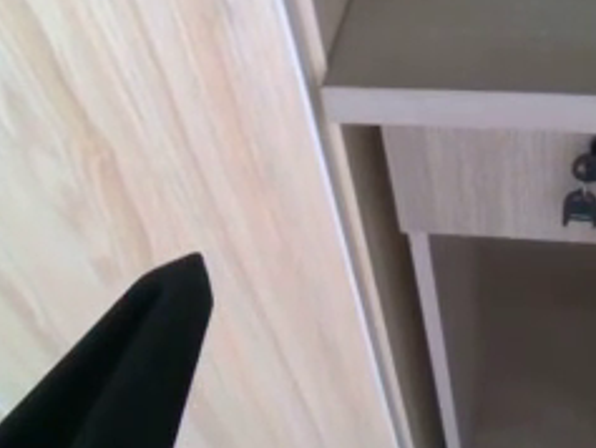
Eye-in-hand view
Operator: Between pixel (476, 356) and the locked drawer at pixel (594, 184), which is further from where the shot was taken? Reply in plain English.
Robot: Pixel (476, 356) is the more distant one.
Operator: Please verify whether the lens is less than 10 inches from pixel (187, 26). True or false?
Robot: false
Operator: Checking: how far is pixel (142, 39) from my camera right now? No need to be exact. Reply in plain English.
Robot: 20 inches.
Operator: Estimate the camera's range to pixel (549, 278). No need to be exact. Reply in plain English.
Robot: Pixel (549, 278) sits about 43 inches away.
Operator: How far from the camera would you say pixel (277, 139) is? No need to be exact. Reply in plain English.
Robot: Depth: 22 inches.
